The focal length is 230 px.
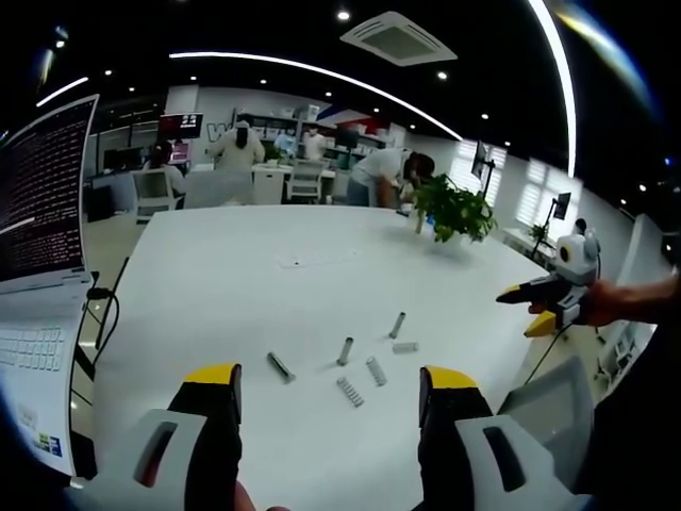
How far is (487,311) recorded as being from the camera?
0.56m

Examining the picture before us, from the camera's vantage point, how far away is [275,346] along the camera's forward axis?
13.92 inches

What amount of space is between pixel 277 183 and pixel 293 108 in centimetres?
364.1

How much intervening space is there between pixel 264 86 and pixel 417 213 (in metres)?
5.75

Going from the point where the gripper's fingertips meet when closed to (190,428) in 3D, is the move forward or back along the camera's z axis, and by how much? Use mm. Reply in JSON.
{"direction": "back", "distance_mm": 69}

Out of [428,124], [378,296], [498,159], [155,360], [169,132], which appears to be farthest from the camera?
[428,124]

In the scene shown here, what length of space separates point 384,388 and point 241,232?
2.188 ft

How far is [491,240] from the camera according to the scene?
155.0 centimetres

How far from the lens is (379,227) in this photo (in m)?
1.08

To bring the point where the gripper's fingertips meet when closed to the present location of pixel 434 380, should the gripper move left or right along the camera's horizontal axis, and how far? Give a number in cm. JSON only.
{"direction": "right", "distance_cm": 4.1}

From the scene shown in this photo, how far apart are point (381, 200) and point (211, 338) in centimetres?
162.1

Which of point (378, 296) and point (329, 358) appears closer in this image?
point (329, 358)

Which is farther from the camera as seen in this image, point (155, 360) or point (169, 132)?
point (169, 132)

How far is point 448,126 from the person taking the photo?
467.1 centimetres

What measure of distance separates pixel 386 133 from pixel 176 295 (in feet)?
23.80

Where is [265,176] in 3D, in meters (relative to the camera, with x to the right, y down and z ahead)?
(-0.916, -1.179, 2.712)

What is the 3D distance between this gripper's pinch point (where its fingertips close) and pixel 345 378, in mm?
237

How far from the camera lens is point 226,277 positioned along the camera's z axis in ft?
1.62

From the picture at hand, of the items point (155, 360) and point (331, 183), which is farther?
point (331, 183)

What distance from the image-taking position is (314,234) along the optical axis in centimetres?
83.7

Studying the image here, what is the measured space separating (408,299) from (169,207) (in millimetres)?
2163

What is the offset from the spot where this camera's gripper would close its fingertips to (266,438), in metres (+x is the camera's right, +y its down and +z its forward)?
(-0.089, 0.157, 0.095)

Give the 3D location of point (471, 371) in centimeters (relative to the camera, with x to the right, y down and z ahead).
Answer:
(27.5, 21.1, 35.4)

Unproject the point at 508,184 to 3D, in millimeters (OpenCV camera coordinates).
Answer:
(4303, -2008, 4097)

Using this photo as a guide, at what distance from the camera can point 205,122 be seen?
4.12 m

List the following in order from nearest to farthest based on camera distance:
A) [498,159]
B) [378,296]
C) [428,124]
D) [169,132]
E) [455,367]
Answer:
[455,367] < [378,296] < [169,132] < [498,159] < [428,124]

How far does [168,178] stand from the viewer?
1501 mm
